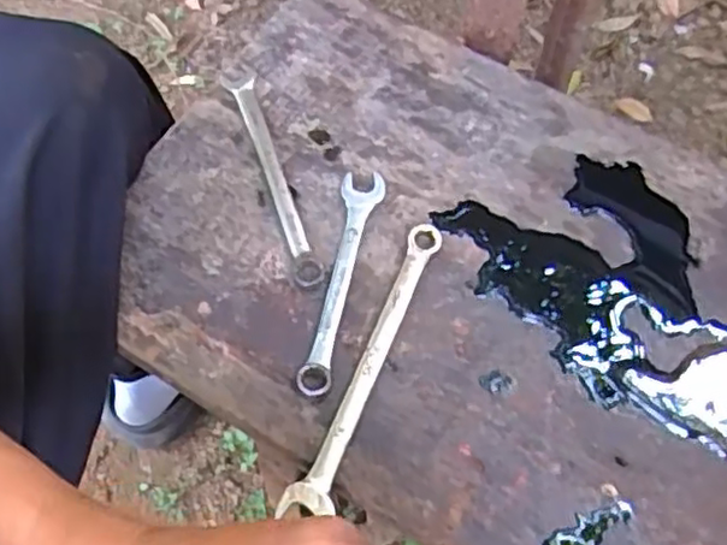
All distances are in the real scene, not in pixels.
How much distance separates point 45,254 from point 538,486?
0.268 m

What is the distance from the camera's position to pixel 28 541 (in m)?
0.262

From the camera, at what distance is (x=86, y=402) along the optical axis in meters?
0.417

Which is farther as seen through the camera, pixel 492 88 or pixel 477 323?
pixel 492 88

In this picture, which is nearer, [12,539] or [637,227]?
[12,539]

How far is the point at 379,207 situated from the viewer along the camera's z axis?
0.474 m

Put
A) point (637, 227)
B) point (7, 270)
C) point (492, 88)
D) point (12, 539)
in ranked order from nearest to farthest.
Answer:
point (12, 539) → point (7, 270) → point (637, 227) → point (492, 88)

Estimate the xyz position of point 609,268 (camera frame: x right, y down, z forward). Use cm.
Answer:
(14.2, -0.2, 46.4)

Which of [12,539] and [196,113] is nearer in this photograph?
[12,539]

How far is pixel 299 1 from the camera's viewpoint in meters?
0.540

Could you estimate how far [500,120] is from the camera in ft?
1.660

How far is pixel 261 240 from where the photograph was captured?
1.520 ft

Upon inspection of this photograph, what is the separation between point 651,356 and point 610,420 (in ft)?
0.150

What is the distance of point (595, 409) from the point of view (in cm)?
42.3

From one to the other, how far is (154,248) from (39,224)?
97 mm

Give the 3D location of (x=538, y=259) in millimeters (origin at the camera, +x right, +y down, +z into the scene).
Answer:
(102, -8, 465)

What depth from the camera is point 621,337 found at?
442 mm

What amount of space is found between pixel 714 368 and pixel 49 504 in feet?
1.121

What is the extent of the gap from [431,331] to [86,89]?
21.8 centimetres

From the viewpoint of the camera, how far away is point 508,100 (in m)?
0.513

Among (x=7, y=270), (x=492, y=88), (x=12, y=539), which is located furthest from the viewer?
(x=492, y=88)

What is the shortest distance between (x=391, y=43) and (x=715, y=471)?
1.057 feet

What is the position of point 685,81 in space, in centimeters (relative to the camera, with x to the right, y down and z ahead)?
(44.2, -26.3, 110.8)
